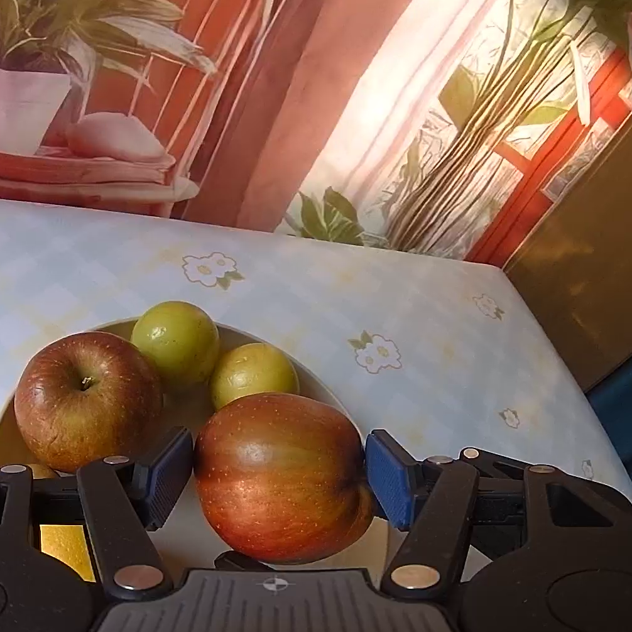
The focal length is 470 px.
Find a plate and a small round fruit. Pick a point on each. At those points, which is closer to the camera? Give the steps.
Plate: pixel (186, 541), depth ≈ 20.1 cm
Small round fruit: pixel (252, 369), depth ≈ 23.1 cm
Comparison: 20.1 < 23.1
Closer: plate
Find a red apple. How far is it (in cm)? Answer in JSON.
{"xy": [88, 397], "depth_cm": 17.1}
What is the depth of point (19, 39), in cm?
27.8
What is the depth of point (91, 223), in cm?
32.0
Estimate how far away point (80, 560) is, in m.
0.128
